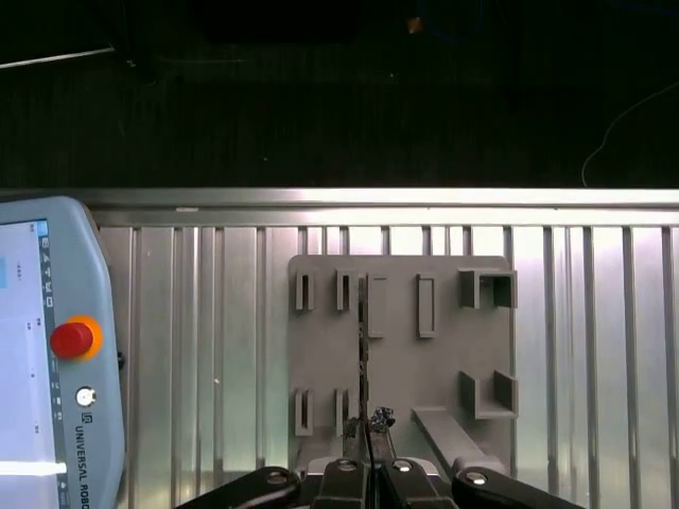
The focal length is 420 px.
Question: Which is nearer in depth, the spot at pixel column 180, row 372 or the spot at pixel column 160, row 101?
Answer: the spot at pixel column 180, row 372

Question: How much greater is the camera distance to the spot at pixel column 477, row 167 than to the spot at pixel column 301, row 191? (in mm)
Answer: 808 millimeters

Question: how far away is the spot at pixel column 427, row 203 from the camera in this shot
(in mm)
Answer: 405 millimeters

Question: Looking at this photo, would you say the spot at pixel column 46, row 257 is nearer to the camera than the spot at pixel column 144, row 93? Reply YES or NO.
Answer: YES

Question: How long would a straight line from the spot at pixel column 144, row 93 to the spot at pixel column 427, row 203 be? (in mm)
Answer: 1108 millimeters

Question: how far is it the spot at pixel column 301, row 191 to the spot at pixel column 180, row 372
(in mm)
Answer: 206 millimeters

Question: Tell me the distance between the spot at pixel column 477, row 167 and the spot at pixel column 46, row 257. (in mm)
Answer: 1107 millimeters

